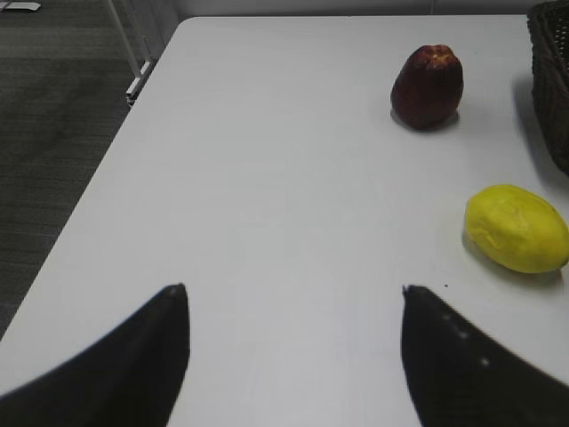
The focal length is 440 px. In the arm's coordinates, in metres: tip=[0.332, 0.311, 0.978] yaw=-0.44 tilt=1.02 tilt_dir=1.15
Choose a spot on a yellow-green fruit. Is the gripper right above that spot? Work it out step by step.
Yellow-green fruit: pixel (517, 229)
Going straight down, the gripper lands: below the image
Offset right in the image ≈ 0.195 m
Offset up in the image ≈ 0.169 m
Image right, in the arm's axes = (cos(yaw), sin(yaw)) = (cos(-0.44), sin(-0.44)) = (0.905, -0.426)
Image up, in the arm's axes = (-sin(yaw), cos(yaw)) = (0.426, 0.905)
Move = offset right * image right + offset up * image up = 0.195 * (0.905, -0.426) + 0.169 * (0.426, 0.905) = (0.248, 0.070) m
New position = tip + move = (0.332, 0.311) + (0.248, 0.070) = (0.580, 0.381) m
Length of the move = sqrt(0.248^2 + 0.070^2) = 0.258 m
Lined up (within 0.02 m)? 0.258 >= 0.02, so no
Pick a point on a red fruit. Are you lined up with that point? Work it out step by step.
Red fruit: pixel (428, 86)
Going straight down, the gripper lands: below the image
Offset right in the image ≈ 0.152 m
Offset up in the image ≈ 0.362 m
Image right, in the arm's axes = (cos(yaw), sin(yaw)) = (cos(-0.44), sin(-0.44)) = (0.905, -0.426)
Image up, in the arm's axes = (-sin(yaw), cos(yaw)) = (0.426, 0.905)
Move = offset right * image right + offset up * image up = 0.152 * (0.905, -0.426) + 0.362 * (0.426, 0.905) = (0.292, 0.263) m
New position = tip + move = (0.332, 0.311) + (0.292, 0.263) = (0.624, 0.574) m
Length of the move = sqrt(0.292^2 + 0.263^2) = 0.393 m
Lined up (within 0.02 m)? 0.393 >= 0.02, so no
